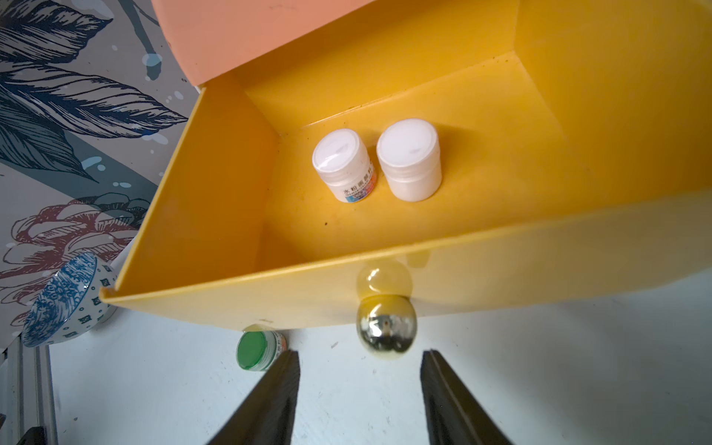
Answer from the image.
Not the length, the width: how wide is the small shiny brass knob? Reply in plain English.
0.8 inches wide.

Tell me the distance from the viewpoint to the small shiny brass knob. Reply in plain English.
It's about 3.4 inches away.

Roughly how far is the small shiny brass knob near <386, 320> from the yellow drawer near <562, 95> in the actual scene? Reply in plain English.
approx 5.8 inches

